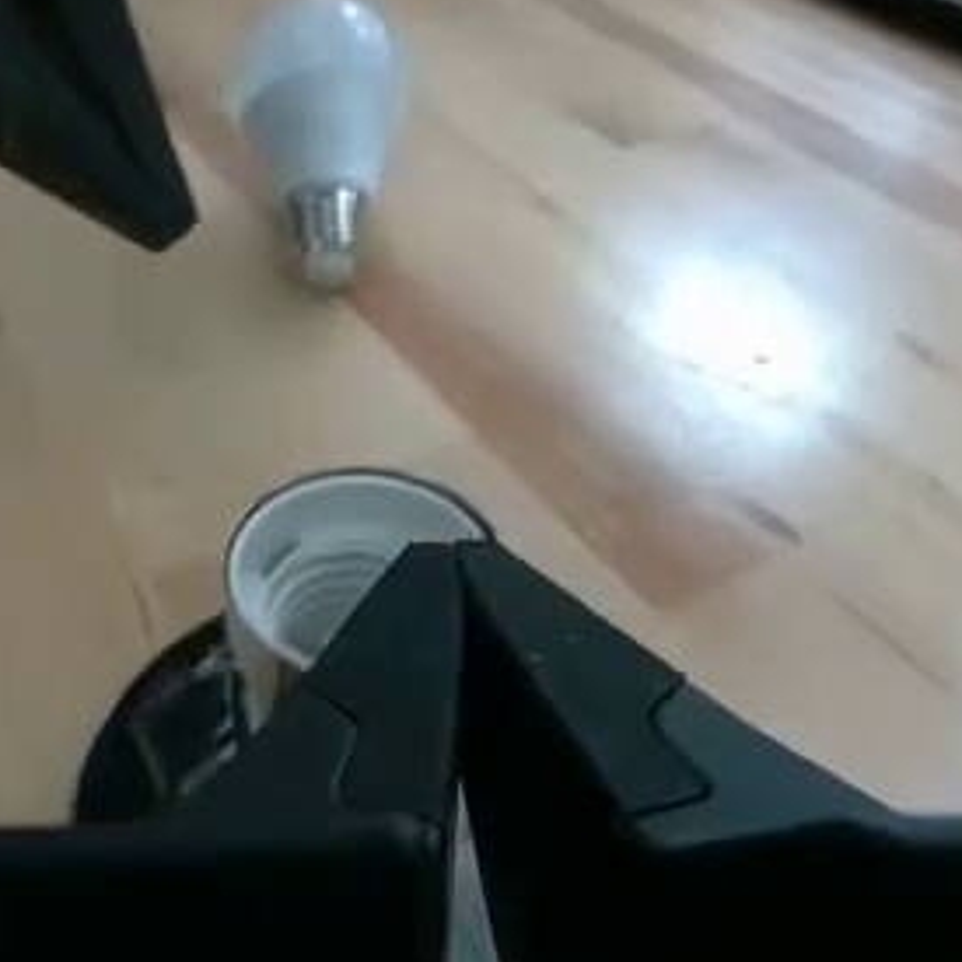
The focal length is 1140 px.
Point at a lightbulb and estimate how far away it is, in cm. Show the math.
Pixel: (320, 85)
Endpoints: (225, 107), (385, 158)
Apparent size = √((385 − 225)² + (158 − 107)²) = 168 px
Physical size ≈ 5.5 cm
Depth = focal length × physical size / apparent size = 1140 × 5.5 / 168 = 37.3 cm
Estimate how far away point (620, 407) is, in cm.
30.7
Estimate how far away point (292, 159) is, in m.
0.345
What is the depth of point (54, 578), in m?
0.256
